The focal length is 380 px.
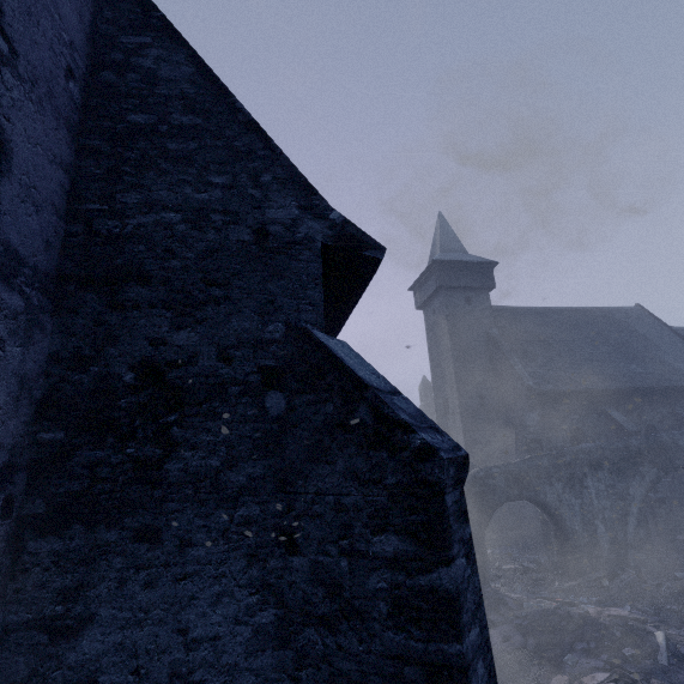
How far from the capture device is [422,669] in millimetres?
2574

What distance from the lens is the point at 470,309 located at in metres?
22.3

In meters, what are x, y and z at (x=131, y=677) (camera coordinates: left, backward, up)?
(1.52, -2.94, -2.42)

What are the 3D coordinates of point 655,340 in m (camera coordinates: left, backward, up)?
(-19.65, -23.17, 0.12)

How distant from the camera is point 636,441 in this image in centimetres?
1433

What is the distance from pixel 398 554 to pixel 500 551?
18.8 meters

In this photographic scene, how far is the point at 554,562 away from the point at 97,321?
1654 centimetres

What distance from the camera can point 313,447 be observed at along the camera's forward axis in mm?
3293

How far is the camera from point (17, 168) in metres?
3.03

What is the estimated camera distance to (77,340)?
349 centimetres

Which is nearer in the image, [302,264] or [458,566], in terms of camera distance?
[458,566]

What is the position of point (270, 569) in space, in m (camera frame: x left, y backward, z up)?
(0.58, -3.23, -1.85)

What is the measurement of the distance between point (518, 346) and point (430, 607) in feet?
68.8

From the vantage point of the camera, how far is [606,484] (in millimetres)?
13804

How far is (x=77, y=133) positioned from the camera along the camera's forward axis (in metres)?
3.94

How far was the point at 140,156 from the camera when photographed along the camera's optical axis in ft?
13.4

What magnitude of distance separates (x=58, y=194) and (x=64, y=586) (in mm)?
3277

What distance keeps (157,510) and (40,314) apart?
75.3 inches

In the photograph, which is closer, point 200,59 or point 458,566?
point 458,566

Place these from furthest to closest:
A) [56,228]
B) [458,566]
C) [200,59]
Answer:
1. [200,59]
2. [56,228]
3. [458,566]

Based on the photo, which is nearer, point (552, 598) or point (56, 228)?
point (56, 228)

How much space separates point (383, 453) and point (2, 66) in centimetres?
404

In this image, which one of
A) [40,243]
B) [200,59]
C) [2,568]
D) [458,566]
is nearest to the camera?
[458,566]
